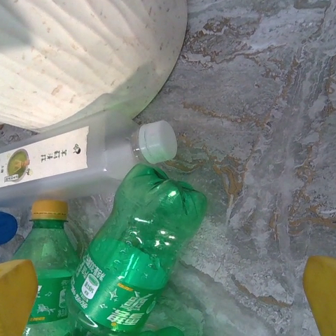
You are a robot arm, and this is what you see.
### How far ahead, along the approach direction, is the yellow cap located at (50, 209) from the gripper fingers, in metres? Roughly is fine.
0.13 m.

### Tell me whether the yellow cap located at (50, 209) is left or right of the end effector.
Left.

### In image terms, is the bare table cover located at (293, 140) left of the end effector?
No.

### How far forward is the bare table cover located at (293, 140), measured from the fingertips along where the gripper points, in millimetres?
110 mm.

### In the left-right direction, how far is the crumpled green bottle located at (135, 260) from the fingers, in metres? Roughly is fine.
Left: 0.02 m.

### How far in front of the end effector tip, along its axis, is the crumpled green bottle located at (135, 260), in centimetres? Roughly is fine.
6 cm.

